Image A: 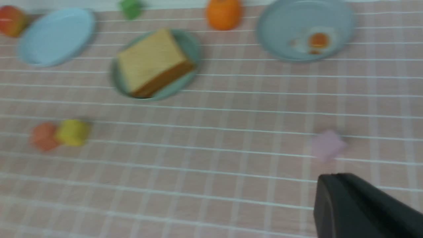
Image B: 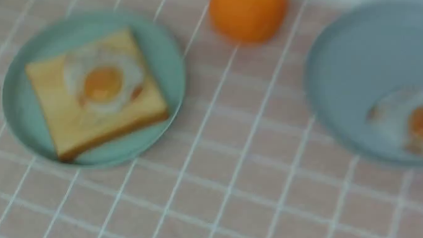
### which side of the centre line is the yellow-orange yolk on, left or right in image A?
right

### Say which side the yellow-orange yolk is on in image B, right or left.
left

